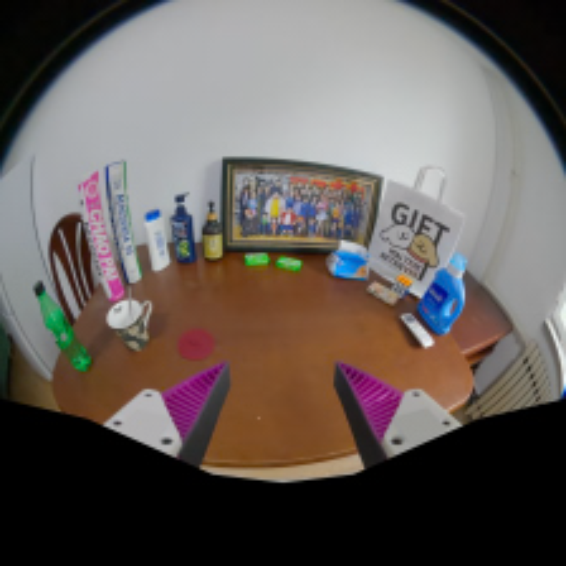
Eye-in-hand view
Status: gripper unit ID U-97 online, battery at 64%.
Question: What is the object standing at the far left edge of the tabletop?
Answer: It is a green plastic bottle with a dark cap.

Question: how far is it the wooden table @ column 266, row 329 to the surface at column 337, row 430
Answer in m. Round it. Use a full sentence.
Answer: A string stretched from the wooden table @ column 266, row 329 to the surface at column 337, row 430 would measure 0.29 m.

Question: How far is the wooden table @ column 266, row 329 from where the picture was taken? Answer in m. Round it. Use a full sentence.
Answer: The estimated depth of the wooden table @ column 266, row 329 from the camera is 0.53 m.

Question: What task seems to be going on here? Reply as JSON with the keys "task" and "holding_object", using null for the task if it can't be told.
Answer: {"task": null, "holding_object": false}

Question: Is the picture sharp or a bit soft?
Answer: A bit soft and low-resolution

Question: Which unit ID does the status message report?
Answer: U-97

